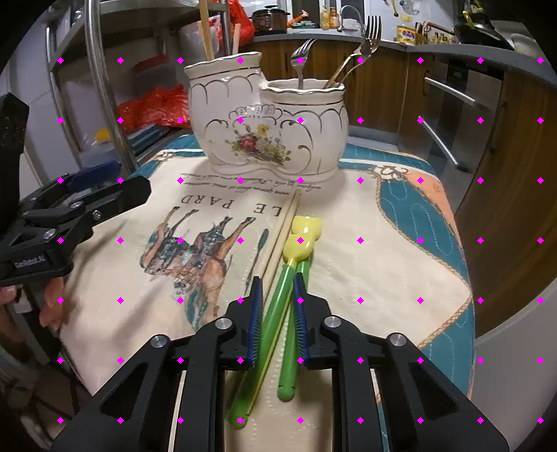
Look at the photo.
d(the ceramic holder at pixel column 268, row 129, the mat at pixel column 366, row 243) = 13.1 centimeters
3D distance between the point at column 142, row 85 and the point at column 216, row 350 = 91.8 centimeters
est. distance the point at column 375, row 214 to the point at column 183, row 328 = 18.0 centimeters
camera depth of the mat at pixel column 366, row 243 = 16.0 centimeters
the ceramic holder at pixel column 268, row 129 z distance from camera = 18.0 centimeters
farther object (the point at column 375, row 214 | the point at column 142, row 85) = the point at column 142, row 85
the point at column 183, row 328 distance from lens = 11.9 centimeters
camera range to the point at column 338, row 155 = 20.1 centimeters
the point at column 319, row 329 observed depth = 7.5 centimeters
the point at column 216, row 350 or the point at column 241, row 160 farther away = the point at column 241, row 160
